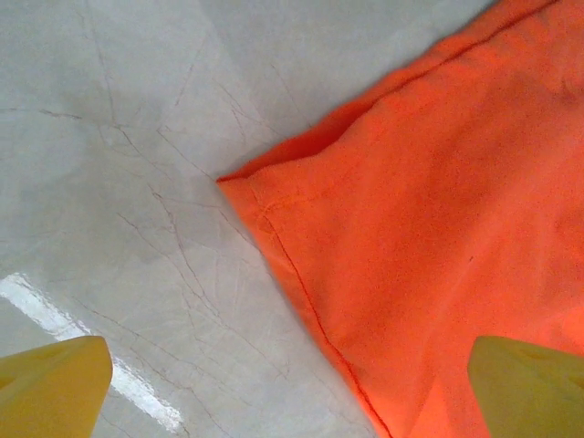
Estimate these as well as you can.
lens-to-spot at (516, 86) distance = 189 millimetres
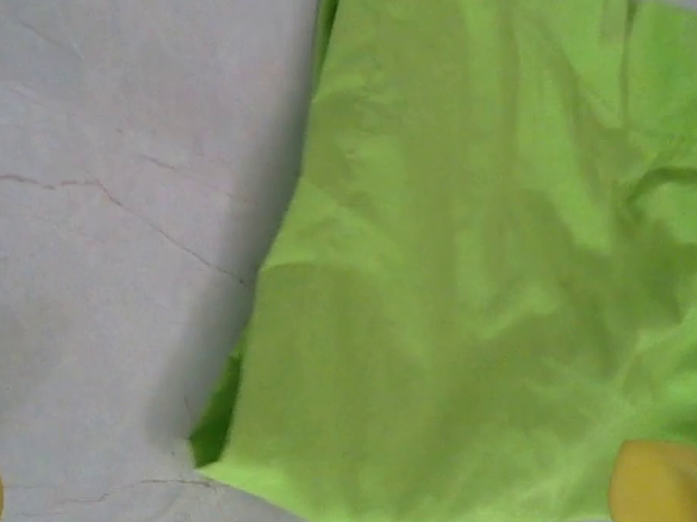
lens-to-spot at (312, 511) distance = 203 millimetres
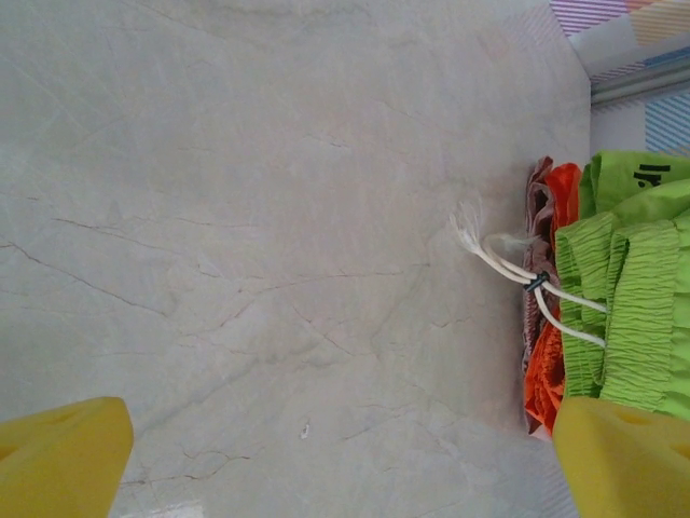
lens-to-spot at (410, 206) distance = 315 millimetres
